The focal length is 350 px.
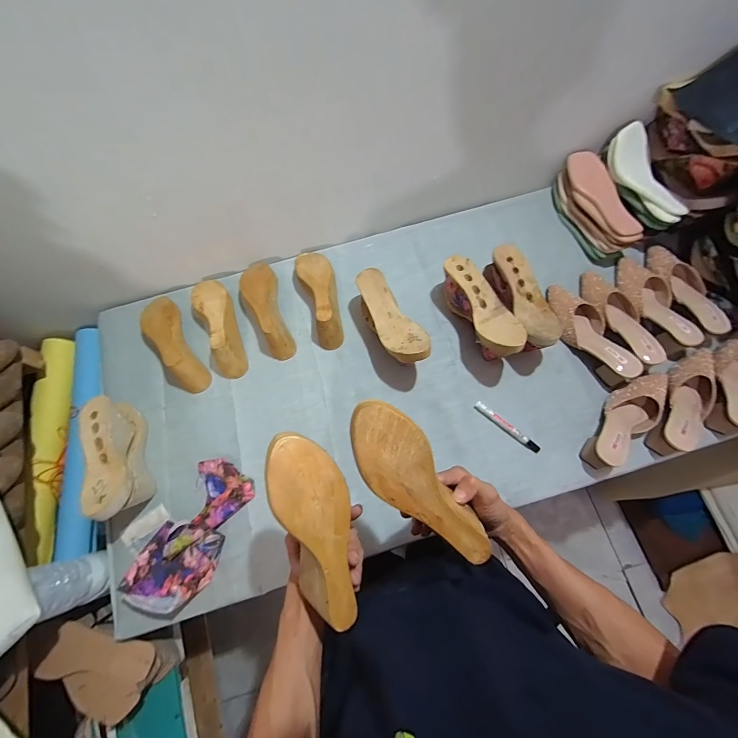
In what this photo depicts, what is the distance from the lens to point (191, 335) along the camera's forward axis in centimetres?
81.5

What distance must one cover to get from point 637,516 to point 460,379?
3.854ft

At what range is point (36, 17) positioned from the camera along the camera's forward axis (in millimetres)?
436

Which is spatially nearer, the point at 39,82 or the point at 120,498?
the point at 39,82

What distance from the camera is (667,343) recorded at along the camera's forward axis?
2.435 feet

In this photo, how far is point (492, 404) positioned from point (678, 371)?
1.286 ft

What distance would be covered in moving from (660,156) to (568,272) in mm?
339

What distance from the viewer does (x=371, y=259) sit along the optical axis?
867mm

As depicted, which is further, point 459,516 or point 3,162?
point 3,162

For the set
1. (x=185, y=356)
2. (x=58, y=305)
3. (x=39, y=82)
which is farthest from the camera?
(x=58, y=305)

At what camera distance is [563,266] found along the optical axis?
0.878m

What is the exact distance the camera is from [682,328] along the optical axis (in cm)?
74.2

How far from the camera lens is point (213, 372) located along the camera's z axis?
78.8cm

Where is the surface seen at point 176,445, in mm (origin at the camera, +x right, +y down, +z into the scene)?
(-409, 162, 742)

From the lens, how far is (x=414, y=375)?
2.518 feet

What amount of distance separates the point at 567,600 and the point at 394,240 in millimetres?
779

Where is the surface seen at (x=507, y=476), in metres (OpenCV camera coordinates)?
(0.277, 0.215, 0.699)

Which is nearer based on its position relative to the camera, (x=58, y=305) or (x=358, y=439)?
(x=358, y=439)

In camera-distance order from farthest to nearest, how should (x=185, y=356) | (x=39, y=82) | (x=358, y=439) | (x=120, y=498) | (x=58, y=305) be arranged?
(x=58, y=305) → (x=185, y=356) → (x=120, y=498) → (x=39, y=82) → (x=358, y=439)

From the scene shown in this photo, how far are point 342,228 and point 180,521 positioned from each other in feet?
2.463

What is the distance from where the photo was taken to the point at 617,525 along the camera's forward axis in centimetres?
139.5

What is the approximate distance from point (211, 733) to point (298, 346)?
3.955 feet

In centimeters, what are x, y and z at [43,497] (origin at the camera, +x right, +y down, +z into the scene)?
(-75.1, 29.7, 80.6)
